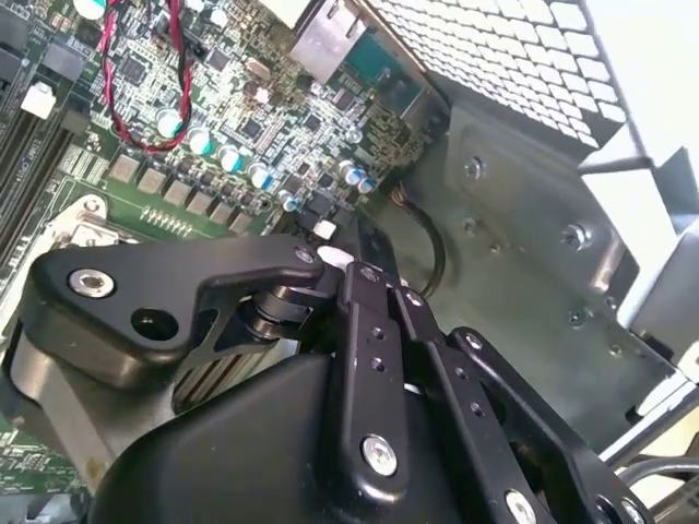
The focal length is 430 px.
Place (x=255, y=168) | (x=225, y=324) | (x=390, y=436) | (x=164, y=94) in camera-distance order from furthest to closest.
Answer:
(x=255, y=168) > (x=164, y=94) > (x=225, y=324) > (x=390, y=436)

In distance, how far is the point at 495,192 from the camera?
0.467 feet

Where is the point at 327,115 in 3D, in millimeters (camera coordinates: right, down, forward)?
(-9, -63, 186)

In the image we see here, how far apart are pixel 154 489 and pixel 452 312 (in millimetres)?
151

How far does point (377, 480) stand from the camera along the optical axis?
0.059 metres

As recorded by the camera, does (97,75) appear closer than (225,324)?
No

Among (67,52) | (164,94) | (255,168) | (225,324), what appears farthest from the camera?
(255,168)

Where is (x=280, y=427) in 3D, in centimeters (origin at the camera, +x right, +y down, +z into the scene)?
(-1.1, 2.6, 6.8)

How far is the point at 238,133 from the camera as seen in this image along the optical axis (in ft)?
0.573

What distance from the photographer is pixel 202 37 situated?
0.491 ft

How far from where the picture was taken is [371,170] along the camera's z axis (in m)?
0.213

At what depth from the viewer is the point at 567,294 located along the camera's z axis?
14.8 centimetres

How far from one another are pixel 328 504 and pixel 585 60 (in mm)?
81

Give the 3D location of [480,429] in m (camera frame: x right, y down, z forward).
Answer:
(0.024, 0.030, 0.078)

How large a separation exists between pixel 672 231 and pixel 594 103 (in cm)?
3.3

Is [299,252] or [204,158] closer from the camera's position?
[299,252]

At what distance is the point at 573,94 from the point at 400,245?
0.133m

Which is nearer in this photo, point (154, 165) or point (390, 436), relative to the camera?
point (390, 436)

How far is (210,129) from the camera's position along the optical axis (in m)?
0.169

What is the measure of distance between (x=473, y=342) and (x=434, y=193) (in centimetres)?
10.6

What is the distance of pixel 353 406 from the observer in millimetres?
69

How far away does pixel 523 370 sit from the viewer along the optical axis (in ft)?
0.508

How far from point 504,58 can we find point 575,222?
4.8cm
